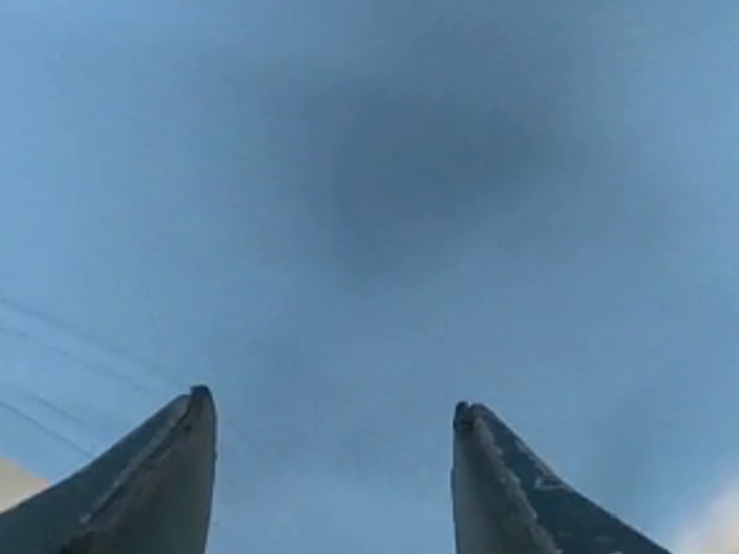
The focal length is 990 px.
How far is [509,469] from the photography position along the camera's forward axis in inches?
4.42

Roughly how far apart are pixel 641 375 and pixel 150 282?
0.125m

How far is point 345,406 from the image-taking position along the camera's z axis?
239mm

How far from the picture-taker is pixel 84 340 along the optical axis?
0.704 feet

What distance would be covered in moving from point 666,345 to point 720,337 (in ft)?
0.048

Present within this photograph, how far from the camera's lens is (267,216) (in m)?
0.208

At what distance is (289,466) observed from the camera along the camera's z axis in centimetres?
24.5

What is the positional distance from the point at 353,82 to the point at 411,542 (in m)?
0.132

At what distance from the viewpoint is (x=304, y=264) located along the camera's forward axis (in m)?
0.216

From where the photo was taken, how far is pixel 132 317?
21.4 cm

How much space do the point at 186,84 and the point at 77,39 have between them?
2.1 cm

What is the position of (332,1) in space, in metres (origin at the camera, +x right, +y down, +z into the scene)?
(-0.007, -0.052, 0.187)

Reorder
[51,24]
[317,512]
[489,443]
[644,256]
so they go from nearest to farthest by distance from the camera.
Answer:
[489,443], [51,24], [644,256], [317,512]

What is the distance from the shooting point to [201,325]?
0.219 m

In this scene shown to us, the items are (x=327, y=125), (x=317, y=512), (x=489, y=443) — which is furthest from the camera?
(x=317, y=512)

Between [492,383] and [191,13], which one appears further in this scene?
[492,383]

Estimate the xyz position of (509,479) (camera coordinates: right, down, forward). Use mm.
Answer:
(15, 22, 108)

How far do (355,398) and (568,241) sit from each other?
0.204 feet

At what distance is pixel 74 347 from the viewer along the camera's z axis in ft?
0.707

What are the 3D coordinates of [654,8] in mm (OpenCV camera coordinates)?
(57, -54, 200)

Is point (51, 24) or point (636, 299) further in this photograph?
point (636, 299)

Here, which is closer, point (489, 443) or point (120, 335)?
point (489, 443)

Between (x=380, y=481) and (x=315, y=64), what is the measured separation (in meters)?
0.113
